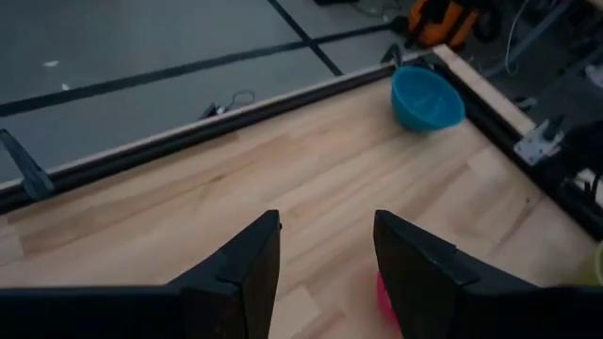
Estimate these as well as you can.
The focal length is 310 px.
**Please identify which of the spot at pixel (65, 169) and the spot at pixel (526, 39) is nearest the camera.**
the spot at pixel (65, 169)

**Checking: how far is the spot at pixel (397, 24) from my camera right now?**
~2.24 m

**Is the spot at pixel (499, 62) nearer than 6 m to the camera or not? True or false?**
true

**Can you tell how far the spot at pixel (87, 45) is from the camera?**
~1.48 m

